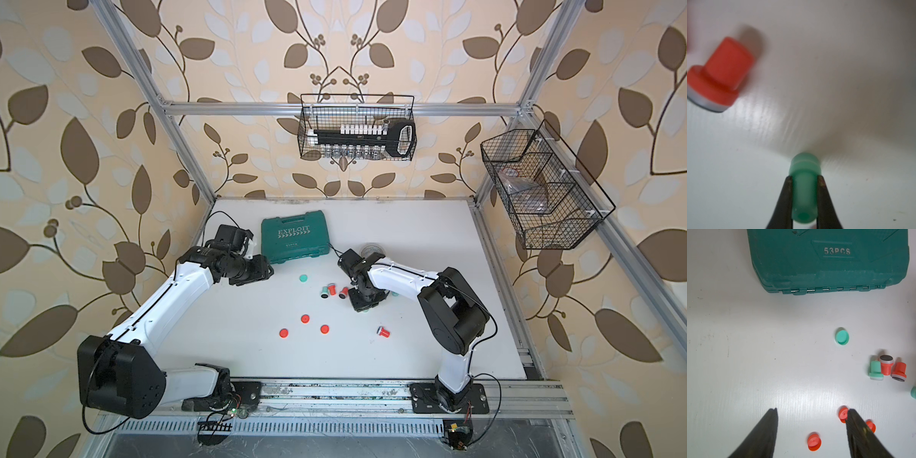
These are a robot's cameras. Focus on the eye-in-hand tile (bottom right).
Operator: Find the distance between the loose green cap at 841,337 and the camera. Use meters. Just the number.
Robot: 0.243
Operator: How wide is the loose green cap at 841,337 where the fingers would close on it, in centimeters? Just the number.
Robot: 2.9
